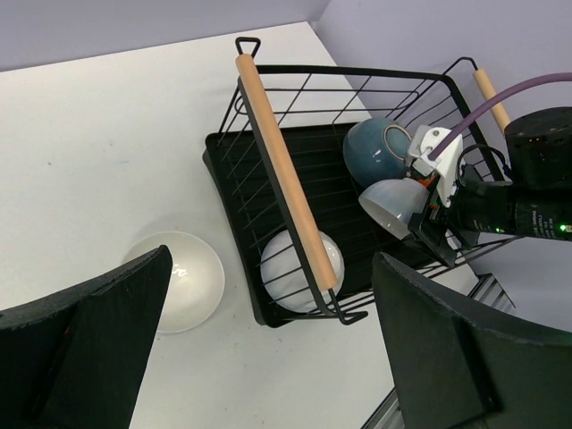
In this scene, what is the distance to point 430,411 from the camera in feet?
0.293

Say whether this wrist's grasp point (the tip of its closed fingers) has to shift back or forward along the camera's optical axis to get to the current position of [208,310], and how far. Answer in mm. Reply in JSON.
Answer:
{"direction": "forward", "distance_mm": 253}

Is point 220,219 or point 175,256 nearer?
point 175,256

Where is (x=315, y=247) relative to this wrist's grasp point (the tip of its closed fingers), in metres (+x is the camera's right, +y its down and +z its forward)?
(0.034, 0.010, 0.168)

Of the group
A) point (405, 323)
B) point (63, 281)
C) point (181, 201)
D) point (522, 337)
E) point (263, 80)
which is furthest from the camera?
point (263, 80)

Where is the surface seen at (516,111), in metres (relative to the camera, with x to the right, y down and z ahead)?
(0.408, -0.186, 0.610)

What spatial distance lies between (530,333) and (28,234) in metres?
0.501

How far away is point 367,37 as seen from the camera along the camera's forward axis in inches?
29.45

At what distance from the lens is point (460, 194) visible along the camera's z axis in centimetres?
38.6

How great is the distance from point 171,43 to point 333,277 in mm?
514

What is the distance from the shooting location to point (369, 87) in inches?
30.01

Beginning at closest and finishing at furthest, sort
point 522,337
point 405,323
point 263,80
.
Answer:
1. point 522,337
2. point 405,323
3. point 263,80

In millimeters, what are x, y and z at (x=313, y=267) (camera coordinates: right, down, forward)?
(26, 46, 316)

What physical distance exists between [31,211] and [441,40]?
71.9cm

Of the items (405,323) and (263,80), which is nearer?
(405,323)

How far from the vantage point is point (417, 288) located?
0.329 feet

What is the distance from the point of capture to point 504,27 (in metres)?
0.571

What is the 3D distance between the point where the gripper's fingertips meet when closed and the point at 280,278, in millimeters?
301

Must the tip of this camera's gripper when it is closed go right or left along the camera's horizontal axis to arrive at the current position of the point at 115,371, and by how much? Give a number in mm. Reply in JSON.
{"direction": "left", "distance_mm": 44}

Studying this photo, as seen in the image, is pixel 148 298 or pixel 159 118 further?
pixel 159 118

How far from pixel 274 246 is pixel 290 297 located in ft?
0.224

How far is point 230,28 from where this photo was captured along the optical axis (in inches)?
25.74

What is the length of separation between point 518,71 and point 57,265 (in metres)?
0.753

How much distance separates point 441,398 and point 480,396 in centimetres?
1.8

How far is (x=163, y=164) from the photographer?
1.717 feet

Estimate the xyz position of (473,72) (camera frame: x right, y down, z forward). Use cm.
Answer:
(32.9, -25.1, 60.4)

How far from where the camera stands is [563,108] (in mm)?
305
